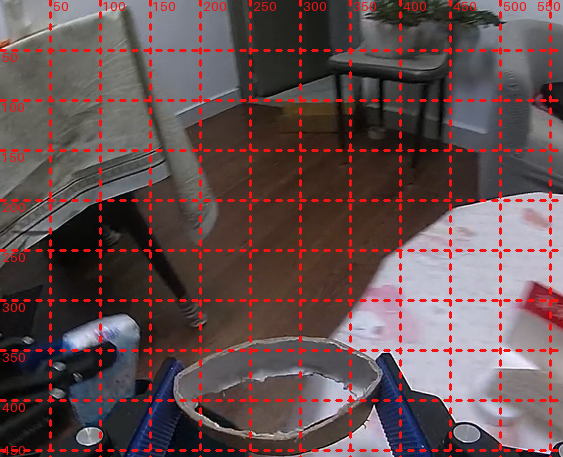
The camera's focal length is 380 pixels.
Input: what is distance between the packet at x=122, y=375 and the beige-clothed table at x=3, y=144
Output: 38.3 cm.
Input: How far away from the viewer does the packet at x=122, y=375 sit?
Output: 22.5 cm.
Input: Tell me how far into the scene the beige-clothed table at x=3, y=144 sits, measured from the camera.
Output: 39.6 cm.
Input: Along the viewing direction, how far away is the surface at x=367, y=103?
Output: 180.7 cm.
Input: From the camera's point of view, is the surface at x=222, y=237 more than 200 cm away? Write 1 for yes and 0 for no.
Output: 0
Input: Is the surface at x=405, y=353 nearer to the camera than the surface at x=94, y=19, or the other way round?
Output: The surface at x=405, y=353.
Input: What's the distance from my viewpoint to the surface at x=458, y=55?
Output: 138.2 cm.
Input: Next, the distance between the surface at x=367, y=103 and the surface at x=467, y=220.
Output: 166.9 cm.
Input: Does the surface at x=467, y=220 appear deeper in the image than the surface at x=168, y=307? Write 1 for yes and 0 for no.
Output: 0
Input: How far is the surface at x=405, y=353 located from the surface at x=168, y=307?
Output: 86.2 cm.
